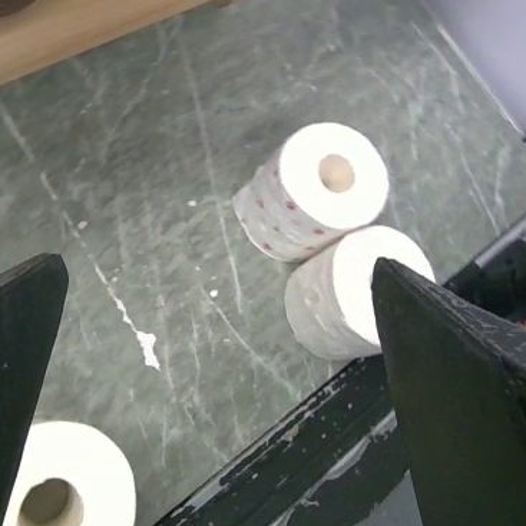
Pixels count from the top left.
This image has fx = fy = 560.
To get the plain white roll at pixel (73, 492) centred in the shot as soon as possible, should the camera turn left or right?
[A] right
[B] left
[B]
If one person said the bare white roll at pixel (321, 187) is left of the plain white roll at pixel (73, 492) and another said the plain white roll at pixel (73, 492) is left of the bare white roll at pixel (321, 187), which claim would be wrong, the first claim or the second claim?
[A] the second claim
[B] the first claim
[B]
